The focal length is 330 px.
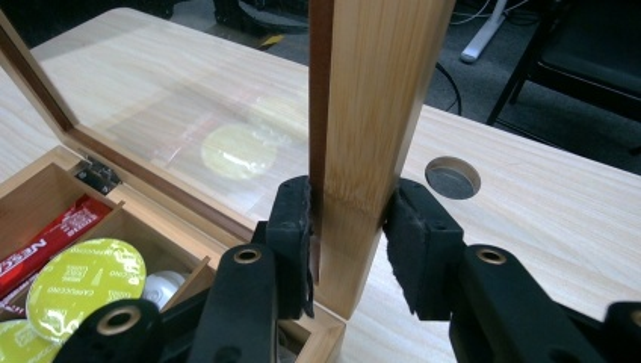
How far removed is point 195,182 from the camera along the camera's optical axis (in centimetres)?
30.0

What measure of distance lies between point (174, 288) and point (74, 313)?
5.1cm

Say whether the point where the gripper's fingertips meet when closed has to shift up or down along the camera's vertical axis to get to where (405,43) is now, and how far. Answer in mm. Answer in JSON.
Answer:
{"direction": "up", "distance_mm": 29}

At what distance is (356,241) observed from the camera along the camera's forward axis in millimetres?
100

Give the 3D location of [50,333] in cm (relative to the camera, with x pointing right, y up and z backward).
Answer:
(-12.7, -7.2, -15.5)

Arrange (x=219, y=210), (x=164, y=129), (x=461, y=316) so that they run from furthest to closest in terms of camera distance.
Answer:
(x=164, y=129)
(x=219, y=210)
(x=461, y=316)

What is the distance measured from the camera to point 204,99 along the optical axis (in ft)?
1.220

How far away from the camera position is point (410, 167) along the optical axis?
1.018 feet

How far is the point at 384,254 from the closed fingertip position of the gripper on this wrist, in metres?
0.158

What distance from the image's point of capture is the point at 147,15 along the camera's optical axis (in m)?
0.488

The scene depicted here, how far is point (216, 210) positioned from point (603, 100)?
3.111 feet

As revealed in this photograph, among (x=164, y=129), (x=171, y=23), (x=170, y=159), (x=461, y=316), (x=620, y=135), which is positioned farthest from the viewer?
(x=620, y=135)

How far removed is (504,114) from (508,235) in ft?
3.958

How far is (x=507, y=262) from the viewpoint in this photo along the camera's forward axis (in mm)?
66

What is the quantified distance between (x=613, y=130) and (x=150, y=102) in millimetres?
1556

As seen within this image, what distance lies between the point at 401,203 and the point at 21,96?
1.567 ft

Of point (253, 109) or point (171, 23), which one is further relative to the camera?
point (171, 23)

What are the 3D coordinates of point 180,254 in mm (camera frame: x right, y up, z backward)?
(-81, -43, -190)

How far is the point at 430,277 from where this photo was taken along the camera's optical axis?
7.5 cm

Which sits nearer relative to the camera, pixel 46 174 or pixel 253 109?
pixel 46 174

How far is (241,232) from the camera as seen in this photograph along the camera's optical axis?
174 millimetres

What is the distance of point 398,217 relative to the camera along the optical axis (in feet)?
0.291

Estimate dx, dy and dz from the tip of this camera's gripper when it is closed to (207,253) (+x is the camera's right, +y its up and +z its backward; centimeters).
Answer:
(-6.9, -3.3, -6.5)

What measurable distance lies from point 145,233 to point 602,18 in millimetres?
1185

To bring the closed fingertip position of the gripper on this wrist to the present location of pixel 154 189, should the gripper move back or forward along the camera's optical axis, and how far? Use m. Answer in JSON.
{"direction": "forward", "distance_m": 0.082}

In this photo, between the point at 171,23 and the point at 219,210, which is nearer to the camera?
the point at 219,210

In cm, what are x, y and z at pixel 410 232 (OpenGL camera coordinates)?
(2.2, -1.3, -8.1)
